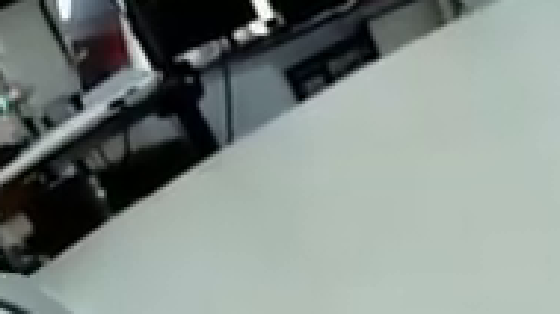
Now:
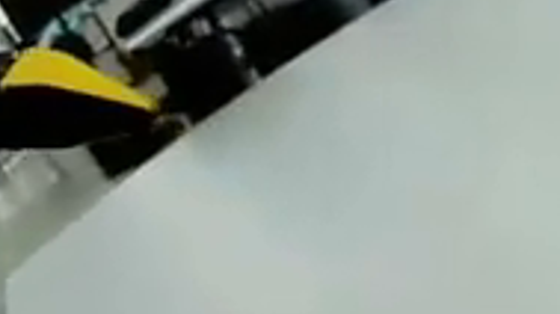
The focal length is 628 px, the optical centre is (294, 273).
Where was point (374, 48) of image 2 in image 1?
[180, 208]
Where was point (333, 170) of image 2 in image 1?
out of view
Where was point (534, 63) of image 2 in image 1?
[296, 225]
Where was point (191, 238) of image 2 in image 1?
out of view
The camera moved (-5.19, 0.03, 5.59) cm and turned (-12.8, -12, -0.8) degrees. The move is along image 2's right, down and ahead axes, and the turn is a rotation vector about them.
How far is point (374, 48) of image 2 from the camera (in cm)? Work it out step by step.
Same point in image 1: (180, 208)
Lens distortion: too large to triangulate
Depth by eye ≈ 49.8 cm
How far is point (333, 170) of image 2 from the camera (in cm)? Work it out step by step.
Same point in image 1: out of view, so can't triangulate
Depth by eye ≈ 34.0 cm
